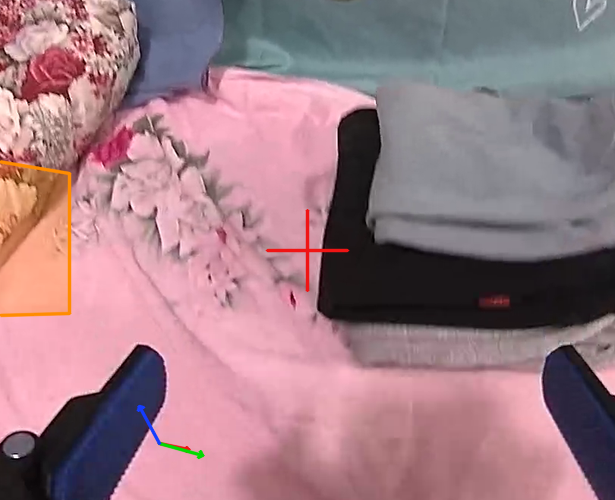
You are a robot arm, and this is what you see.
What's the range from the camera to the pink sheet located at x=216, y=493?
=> 0.258 m
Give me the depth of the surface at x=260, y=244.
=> 0.399 m
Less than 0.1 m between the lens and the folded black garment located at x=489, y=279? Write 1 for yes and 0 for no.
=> 0
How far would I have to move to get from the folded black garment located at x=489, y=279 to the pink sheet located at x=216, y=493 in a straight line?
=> 0.211 m
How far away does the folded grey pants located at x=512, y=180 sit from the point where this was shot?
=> 0.275 m
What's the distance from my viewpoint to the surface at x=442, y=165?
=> 0.280 m
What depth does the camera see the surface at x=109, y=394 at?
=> 0.088 m
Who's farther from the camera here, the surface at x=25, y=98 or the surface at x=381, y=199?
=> the surface at x=25, y=98
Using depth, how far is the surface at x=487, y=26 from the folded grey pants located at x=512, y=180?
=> 0.290 m
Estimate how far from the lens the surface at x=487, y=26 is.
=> 0.459 m
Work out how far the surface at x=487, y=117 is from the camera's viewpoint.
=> 0.311 m
